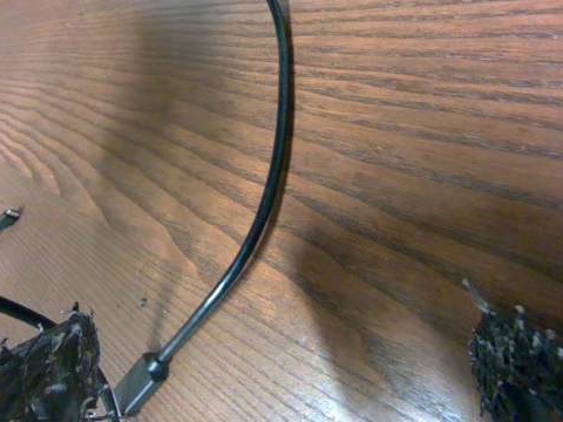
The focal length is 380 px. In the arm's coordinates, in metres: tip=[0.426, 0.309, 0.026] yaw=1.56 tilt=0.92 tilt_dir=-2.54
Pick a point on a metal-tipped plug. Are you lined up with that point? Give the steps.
Metal-tipped plug: at (144, 379)
Going straight down, the gripper lands at: (343, 343)
Gap right in the picture ≈ -0.094 m
Gap up in the picture ≈ -0.019 m
Picture right, in the arm's axes = (cos(yaw), sin(yaw)) = (cos(1.56), sin(1.56)) = (0.011, 1.000)
Picture up, in the arm's axes = (-sin(yaw), cos(yaw)) = (-1.000, 0.011)
Move = gap right × picture right + gap up × picture up = -0.094 × (0.011, 1.000) + (-0.019) × (-1.000, 0.011) = (0.018, -0.094) m
Goal = tip + move = (0.426, 0.309) + (0.018, -0.094) = (0.444, 0.215) m
Distance to move = √(0.018² + (-0.094)²) = 0.096 m
Lined up (within 0.02 m)? 0.096 ≥ 0.02, so no
